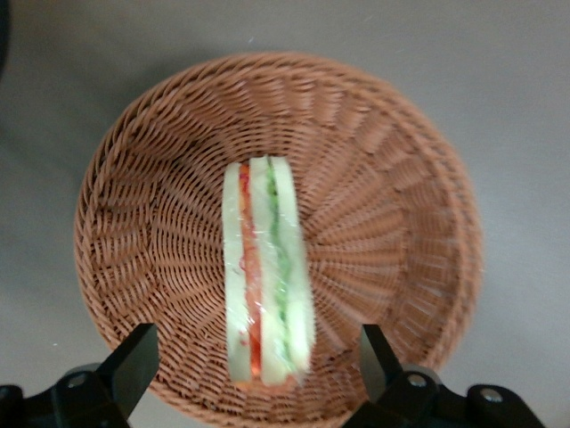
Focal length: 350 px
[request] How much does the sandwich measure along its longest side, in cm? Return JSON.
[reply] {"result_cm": 15.1}
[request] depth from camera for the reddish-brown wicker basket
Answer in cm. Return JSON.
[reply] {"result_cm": 27.4}
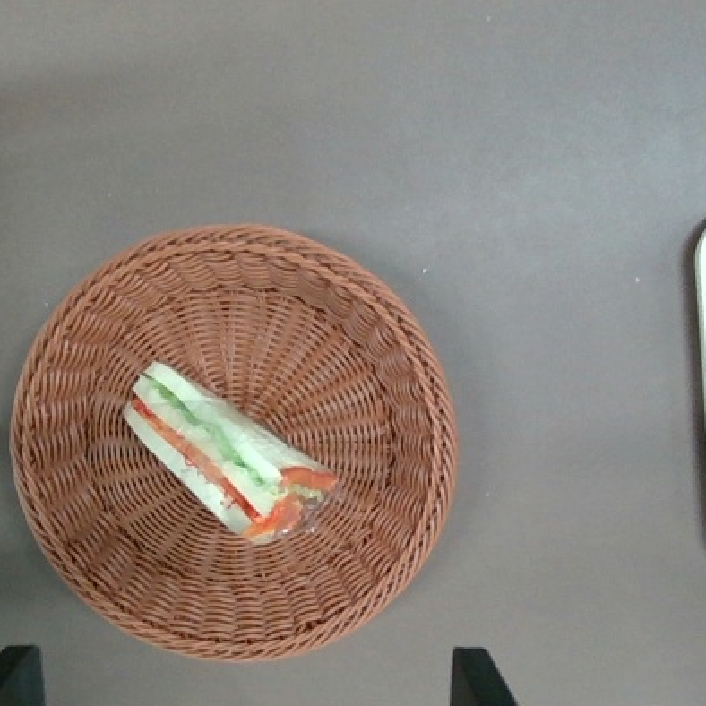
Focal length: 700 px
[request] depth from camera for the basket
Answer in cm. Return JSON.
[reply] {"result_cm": 49.0}
